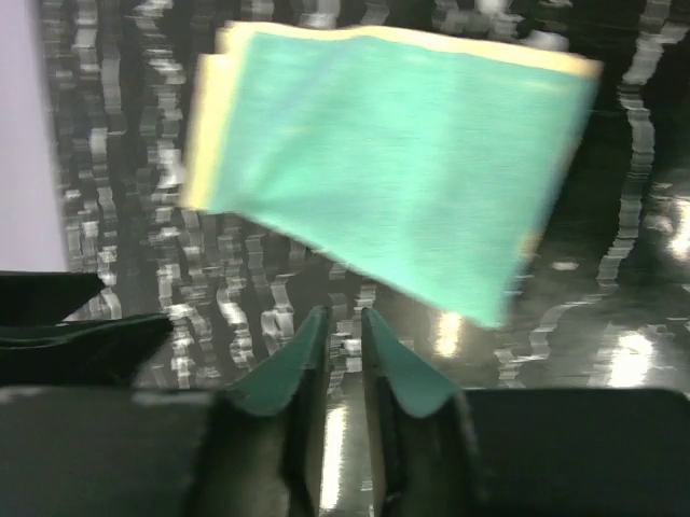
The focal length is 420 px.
<question>How far does pixel (484, 329) lie from the point of view of this shot? Report lengths in millimetres.</question>
<answer>239 mm</answer>
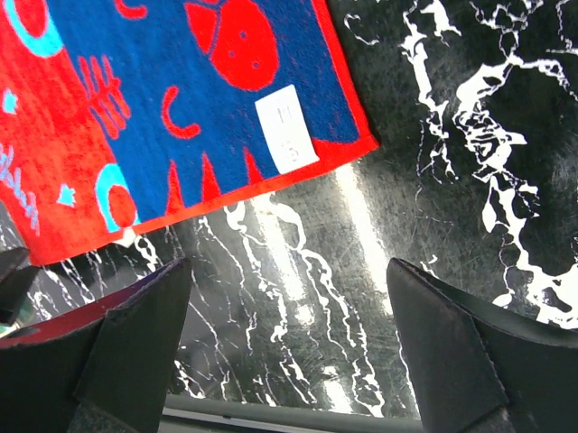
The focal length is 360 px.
<question>How far does pixel (358, 179) lie from the point of view of this shot? Report lengths in millimetres.</question>
<answer>219 mm</answer>
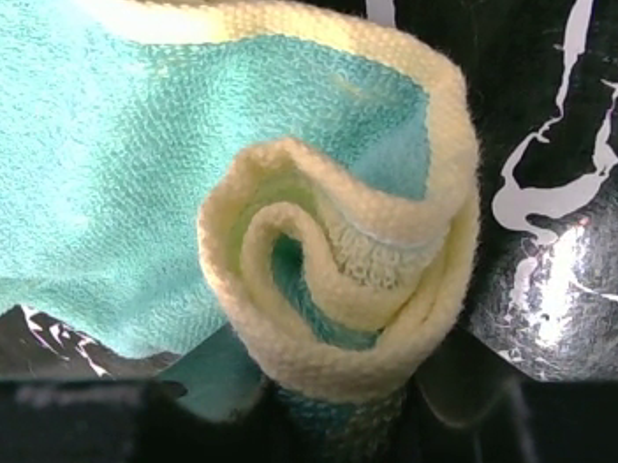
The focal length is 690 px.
<question>How far does pixel (272, 199) lie from the point of view of this shot? Report lengths in millimetres.</question>
<answer>100 mm</answer>
